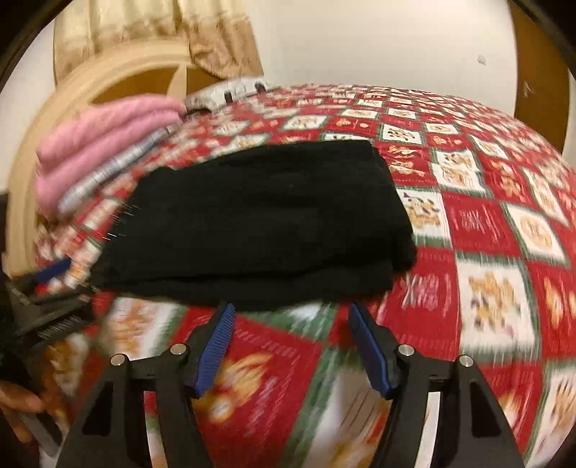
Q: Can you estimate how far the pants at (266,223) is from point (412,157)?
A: 25.7 cm
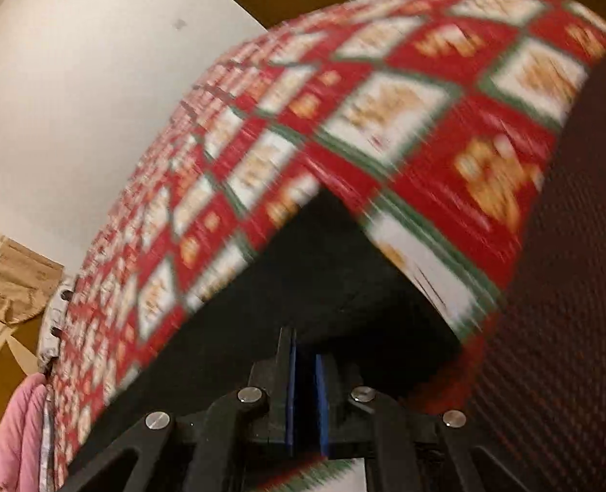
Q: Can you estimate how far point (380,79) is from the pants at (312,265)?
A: 17.3 cm
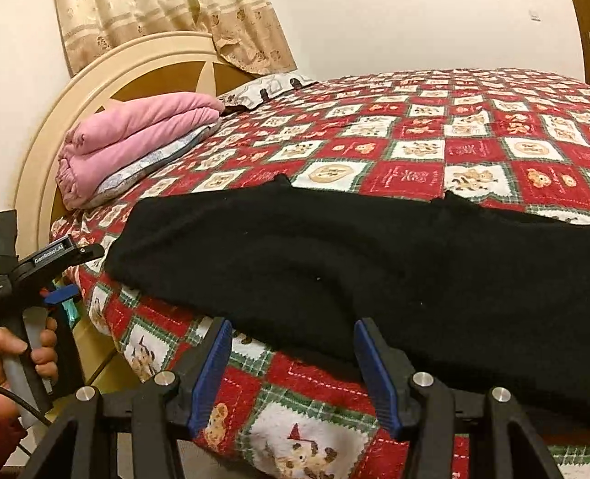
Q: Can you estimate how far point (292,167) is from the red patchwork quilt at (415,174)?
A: 17.0 cm
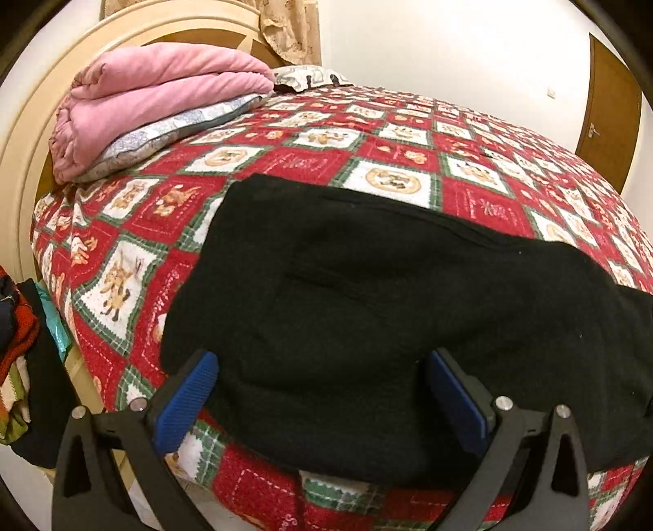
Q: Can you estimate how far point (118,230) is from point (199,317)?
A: 18.0 cm
